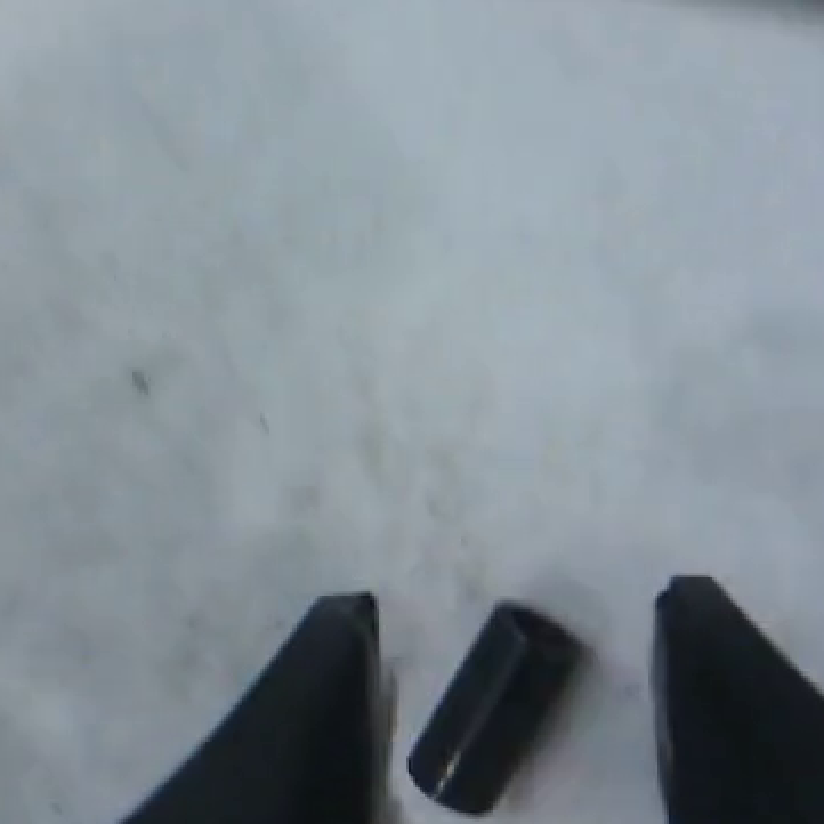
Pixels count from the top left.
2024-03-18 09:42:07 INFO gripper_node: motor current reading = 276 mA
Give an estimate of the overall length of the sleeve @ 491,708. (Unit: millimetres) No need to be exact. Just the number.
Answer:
40
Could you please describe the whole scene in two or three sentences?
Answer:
A short, glossy black cylinder with what looks like an open end lies on a pale, slightly marked surface. The two dark fingers of a gripper reach in from the bottom of the view, one on either side of it. The image is rather blurry, and the rest of the surface is mostly bare apart from a few small specks and smudges.
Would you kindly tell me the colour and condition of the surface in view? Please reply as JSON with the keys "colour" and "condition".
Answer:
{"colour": "pale greyish white", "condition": "slightly smudged, with a few dark specks"}
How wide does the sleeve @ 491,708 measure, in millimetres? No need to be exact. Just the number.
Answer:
19
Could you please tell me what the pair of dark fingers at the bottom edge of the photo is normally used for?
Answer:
They are normally used for grasping and holding objects.
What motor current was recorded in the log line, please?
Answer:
The recorded motor current was 276 mA.
